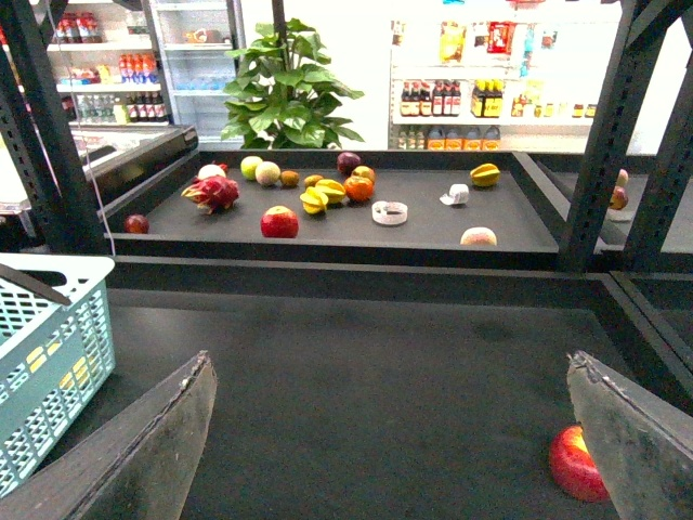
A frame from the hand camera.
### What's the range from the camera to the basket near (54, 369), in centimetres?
54.0 centimetres

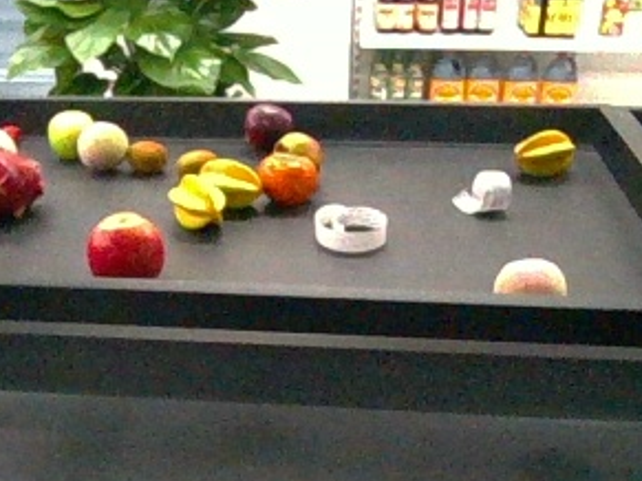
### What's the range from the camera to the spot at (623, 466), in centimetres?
77.4 centimetres

